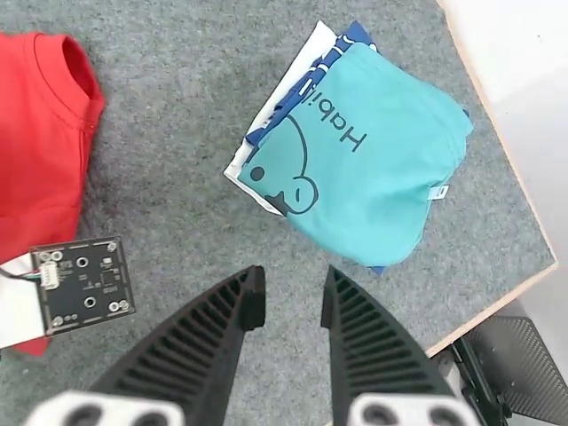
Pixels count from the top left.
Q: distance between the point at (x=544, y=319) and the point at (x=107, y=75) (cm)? About 92.1 cm.
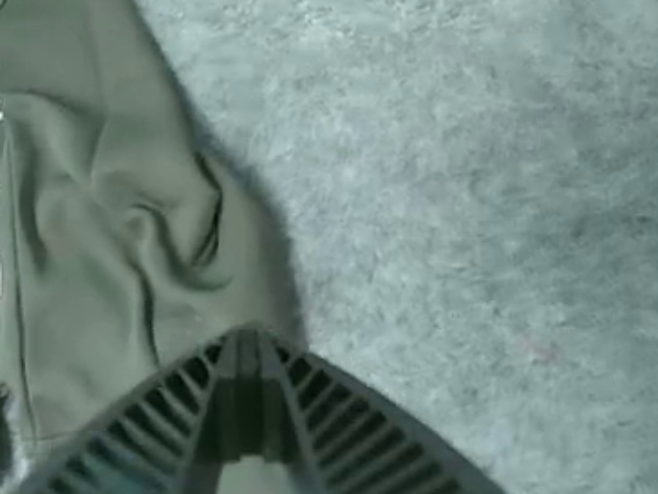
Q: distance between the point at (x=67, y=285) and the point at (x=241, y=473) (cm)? About 9.6 cm.
